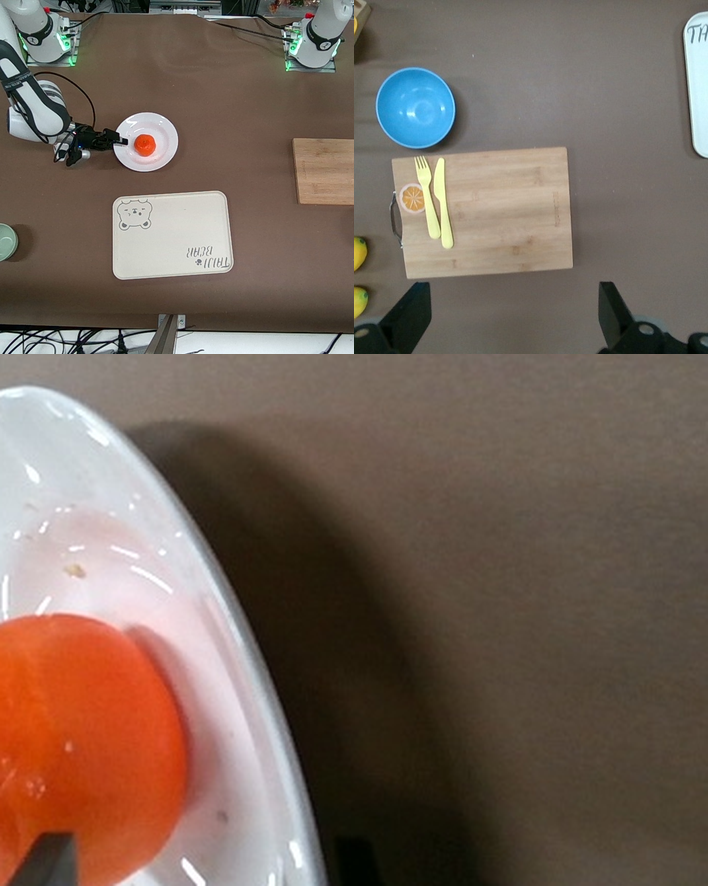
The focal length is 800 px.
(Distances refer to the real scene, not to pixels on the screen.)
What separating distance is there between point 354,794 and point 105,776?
0.055 m

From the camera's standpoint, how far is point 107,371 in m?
0.219

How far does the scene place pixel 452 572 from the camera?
14.6cm

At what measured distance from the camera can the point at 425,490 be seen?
14.7 centimetres

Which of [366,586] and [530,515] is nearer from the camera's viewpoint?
[530,515]

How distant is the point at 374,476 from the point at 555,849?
74mm

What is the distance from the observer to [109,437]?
15.7 cm

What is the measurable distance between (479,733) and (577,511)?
0.144 feet

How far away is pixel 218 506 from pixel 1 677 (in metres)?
0.065

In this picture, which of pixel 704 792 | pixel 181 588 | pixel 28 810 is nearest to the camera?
pixel 704 792

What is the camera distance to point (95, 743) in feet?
0.569

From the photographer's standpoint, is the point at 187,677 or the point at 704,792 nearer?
the point at 704,792

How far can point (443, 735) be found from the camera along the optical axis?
0.153 metres

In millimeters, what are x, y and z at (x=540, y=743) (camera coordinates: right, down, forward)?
(31, 21, 139)

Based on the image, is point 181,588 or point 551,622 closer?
point 551,622

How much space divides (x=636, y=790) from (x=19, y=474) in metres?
0.172

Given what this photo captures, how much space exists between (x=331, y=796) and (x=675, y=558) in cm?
9.3

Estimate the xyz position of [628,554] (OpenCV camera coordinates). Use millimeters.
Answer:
(40, -10, 122)

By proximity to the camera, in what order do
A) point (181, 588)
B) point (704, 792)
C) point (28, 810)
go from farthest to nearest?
point (181, 588), point (28, 810), point (704, 792)

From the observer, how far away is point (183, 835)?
0.213 meters

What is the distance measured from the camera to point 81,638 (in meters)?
0.188

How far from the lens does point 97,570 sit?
21.7 centimetres

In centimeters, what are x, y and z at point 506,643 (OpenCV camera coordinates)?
(2.6, 0.4, 14.0)
